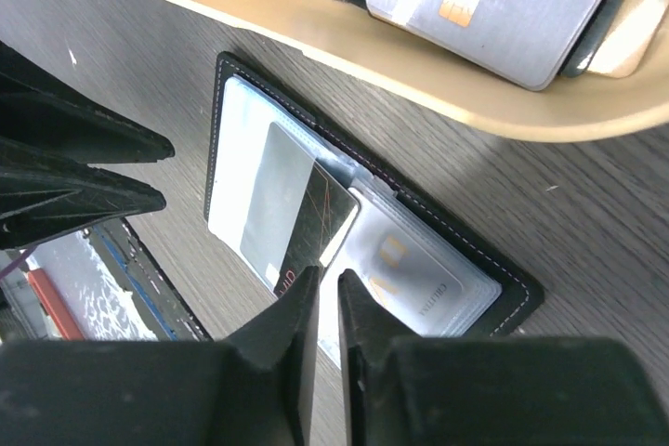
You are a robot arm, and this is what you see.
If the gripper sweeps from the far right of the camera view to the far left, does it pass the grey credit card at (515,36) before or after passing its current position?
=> Before
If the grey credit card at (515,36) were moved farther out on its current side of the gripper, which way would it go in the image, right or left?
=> Right
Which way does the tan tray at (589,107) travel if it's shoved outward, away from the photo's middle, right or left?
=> Right
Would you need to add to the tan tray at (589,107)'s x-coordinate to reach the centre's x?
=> No
